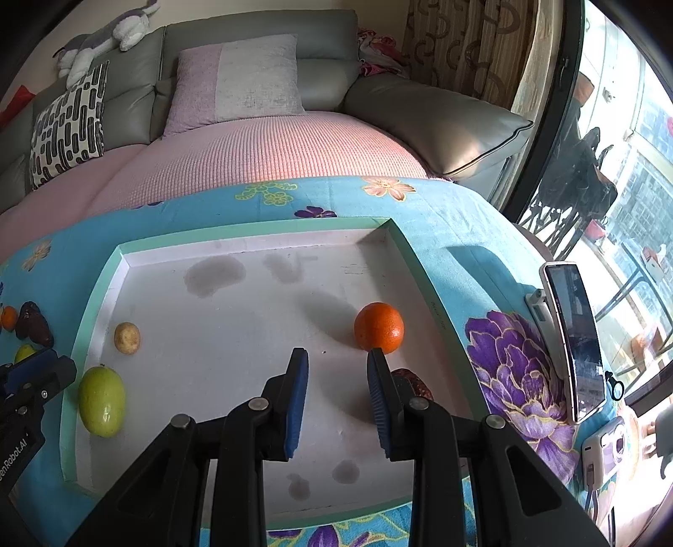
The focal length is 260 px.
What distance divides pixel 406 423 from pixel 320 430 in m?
0.09

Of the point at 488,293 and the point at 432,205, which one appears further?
the point at 432,205

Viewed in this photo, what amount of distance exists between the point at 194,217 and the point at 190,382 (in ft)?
0.67

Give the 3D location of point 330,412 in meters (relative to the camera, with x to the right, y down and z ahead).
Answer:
(-0.003, 0.079, 0.152)

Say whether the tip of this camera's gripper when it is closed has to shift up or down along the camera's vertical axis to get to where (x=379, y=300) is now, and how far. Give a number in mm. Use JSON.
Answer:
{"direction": "up", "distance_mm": 27}

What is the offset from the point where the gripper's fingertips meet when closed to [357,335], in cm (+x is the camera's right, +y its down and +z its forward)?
(1.4, -0.5, 4.5)

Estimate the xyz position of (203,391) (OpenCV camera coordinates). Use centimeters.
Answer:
(-9.0, 7.0, 14.9)

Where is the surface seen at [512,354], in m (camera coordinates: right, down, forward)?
(0.156, 0.058, 0.183)

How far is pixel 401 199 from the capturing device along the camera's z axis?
0.33 metres

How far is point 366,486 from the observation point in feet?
0.40

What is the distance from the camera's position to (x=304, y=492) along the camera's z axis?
0.12m

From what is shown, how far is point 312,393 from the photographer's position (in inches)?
6.25

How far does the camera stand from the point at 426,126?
1.509 ft

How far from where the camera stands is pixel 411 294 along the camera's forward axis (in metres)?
0.21

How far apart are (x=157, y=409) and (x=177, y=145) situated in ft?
1.83

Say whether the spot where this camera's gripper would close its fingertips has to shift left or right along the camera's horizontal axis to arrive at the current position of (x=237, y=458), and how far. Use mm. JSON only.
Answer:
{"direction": "left", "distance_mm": 25}

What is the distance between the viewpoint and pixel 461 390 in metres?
0.15

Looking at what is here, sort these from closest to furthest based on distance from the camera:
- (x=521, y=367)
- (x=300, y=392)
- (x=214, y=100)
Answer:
(x=300, y=392) < (x=521, y=367) < (x=214, y=100)

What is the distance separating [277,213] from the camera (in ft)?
0.93

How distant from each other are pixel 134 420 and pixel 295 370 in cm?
14.5

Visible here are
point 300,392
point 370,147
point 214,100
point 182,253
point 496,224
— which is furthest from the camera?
point 214,100

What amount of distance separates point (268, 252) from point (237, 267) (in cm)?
3.3

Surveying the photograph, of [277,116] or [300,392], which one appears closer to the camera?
[300,392]

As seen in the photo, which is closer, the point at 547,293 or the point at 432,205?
the point at 547,293

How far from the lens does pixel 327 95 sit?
699mm

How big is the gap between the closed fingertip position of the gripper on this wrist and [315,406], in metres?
0.05

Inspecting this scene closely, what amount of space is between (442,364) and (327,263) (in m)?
0.13
